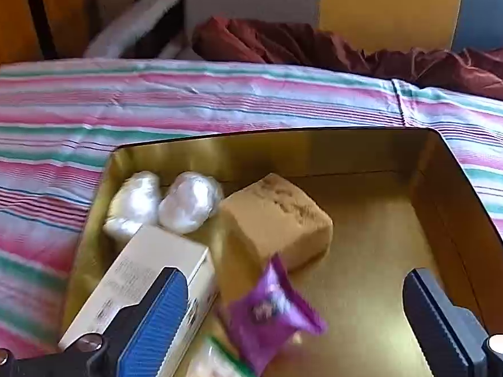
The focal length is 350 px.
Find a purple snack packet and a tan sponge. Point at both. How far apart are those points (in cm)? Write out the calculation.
Purple snack packet: at (262, 319), depth: about 18.3 cm
Tan sponge: at (272, 213), depth: about 23.8 cm
Difference in the image plane: about 5.4 cm
Depth difference = 23.8 - 18.3 = 5.5 cm
Total distance = sqrt(difference in the image plane^2 + depth difference^2) = sqrt(5.4^2 + 5.5^2) = 7.7 cm
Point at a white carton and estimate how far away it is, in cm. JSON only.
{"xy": [154, 249], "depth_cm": 19.1}
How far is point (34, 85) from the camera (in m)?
0.42
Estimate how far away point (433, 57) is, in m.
0.45
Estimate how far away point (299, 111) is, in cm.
37.8
